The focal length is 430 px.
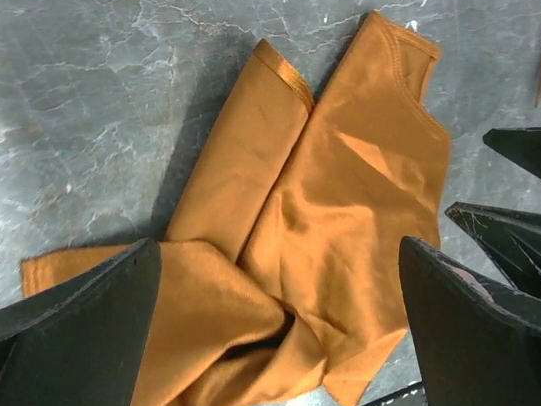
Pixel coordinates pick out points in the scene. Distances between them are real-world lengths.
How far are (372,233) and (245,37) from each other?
152 millimetres

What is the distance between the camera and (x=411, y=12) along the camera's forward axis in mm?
290

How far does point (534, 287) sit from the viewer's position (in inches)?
10.50

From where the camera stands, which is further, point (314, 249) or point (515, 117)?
point (515, 117)

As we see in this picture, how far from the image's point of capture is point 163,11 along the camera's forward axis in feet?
0.71

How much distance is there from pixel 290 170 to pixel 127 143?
9.6 cm

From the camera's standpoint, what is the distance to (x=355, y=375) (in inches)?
13.06

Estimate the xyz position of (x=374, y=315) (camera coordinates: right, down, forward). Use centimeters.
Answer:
(7.3, 7.8, 30.1)

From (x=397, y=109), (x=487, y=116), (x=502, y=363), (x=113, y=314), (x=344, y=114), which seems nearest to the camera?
(x=502, y=363)

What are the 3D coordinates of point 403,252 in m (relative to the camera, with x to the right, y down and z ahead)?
(0.044, 0.016, 0.143)

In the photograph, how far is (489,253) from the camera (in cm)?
28.0

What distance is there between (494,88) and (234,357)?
0.982 feet

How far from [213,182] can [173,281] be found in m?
0.06

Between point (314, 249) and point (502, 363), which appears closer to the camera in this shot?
point (502, 363)

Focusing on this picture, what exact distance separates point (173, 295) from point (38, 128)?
0.357 feet

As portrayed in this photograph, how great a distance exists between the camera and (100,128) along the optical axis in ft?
0.72

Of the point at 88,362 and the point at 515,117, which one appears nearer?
the point at 88,362

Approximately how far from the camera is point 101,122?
0.722ft

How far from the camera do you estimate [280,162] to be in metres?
0.25

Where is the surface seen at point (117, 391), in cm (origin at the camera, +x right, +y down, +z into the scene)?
(-3.9, 4.8, 11.2)

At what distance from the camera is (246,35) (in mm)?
241

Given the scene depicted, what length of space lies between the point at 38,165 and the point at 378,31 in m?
0.20

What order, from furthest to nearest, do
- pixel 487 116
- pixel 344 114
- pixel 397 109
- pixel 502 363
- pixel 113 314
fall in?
pixel 487 116 > pixel 397 109 > pixel 344 114 > pixel 113 314 > pixel 502 363
